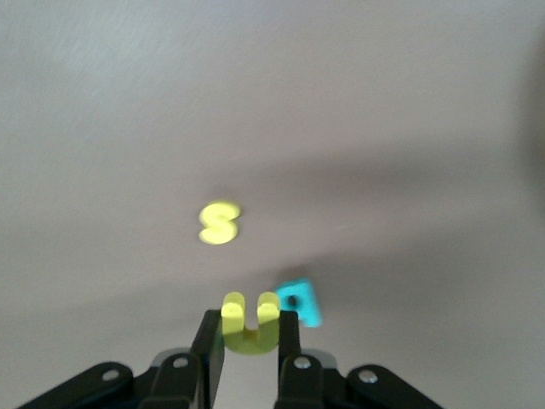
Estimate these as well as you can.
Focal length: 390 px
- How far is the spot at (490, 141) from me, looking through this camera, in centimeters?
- 22.3 centimeters.
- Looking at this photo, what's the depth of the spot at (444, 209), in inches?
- 9.2 inches.
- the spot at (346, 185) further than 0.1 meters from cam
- Yep.
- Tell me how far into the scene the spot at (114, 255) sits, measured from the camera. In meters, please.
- 0.236 meters.
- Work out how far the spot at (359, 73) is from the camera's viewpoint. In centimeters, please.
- 21.3 centimeters.
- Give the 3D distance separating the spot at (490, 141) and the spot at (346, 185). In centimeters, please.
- 8.8 centimeters.
